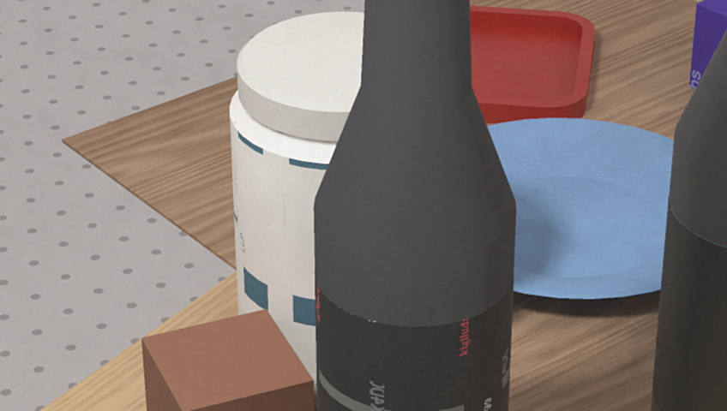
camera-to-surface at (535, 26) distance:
100.9 cm
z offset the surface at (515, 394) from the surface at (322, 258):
15.3 cm
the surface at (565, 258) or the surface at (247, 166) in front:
The surface at (247, 166)
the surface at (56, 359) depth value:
192.6 cm
